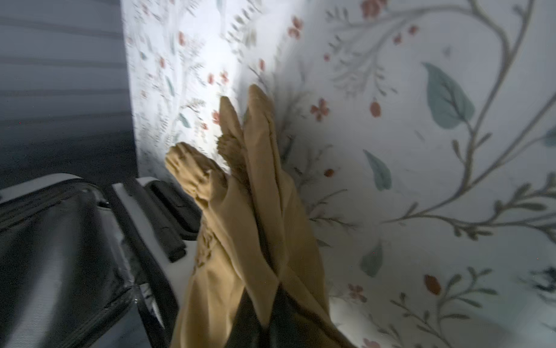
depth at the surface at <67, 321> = 41.6cm
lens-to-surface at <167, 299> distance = 21.0cm
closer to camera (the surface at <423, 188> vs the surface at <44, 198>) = The surface at <423, 188>
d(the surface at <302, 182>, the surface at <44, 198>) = 46.1cm
